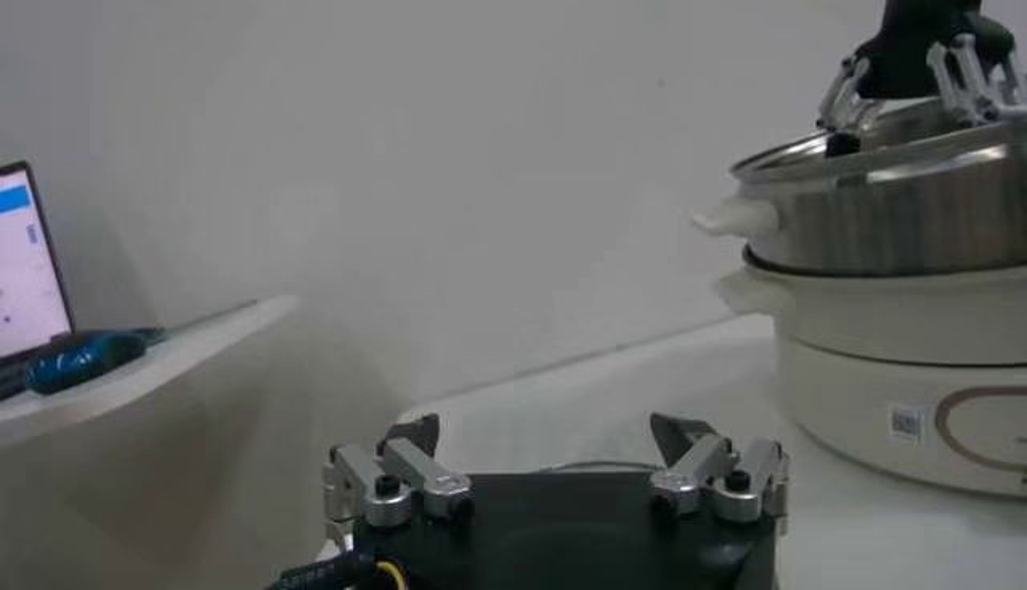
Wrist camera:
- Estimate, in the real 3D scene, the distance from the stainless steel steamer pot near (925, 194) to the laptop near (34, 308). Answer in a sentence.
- The vector from the stainless steel steamer pot near (925, 194) to the laptop near (34, 308) has a length of 37.4 in.
